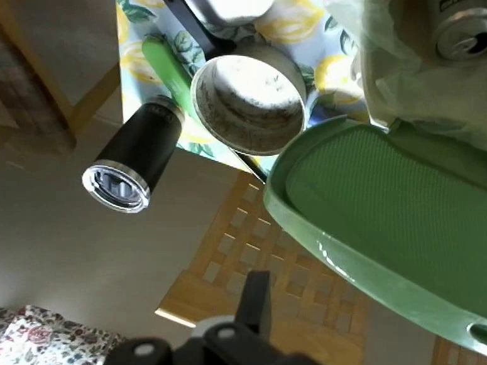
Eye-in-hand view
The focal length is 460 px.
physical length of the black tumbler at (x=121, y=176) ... 18.7 centimetres
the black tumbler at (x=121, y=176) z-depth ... 63.4 centimetres
